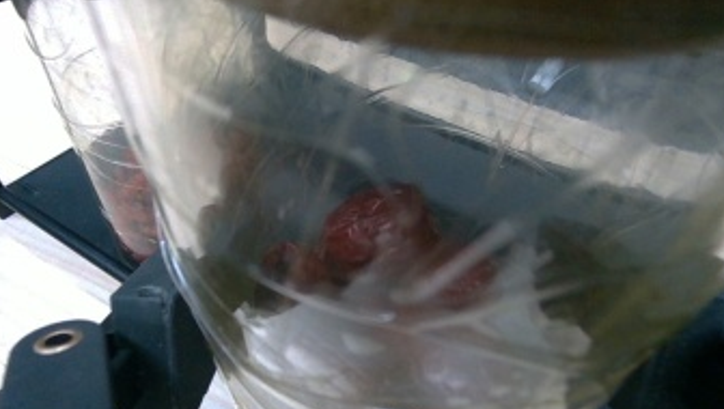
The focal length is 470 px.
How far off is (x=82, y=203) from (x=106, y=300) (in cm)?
5.7

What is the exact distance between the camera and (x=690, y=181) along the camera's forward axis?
0.21m

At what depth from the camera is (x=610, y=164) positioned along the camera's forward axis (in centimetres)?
20.6

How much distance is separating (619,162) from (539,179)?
37mm

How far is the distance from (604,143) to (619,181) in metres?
0.02

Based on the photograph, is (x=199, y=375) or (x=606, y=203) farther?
(x=606, y=203)

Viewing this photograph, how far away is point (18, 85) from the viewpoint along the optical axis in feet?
1.05

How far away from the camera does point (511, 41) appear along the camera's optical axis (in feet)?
0.70

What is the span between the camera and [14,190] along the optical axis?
0.24 m

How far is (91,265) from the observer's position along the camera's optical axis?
0.22 m

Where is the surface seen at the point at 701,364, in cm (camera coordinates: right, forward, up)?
(4.8, 6.8, -2.3)

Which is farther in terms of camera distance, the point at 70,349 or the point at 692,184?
the point at 692,184

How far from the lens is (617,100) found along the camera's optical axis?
0.695 feet

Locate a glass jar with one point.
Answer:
(408, 276)

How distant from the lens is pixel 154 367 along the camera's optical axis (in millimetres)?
68

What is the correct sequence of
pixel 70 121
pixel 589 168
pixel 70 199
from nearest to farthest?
pixel 70 121
pixel 589 168
pixel 70 199

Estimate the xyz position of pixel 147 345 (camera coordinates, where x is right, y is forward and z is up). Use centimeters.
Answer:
(-3.1, 6.7, -2.1)

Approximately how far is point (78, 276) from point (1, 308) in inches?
1.30
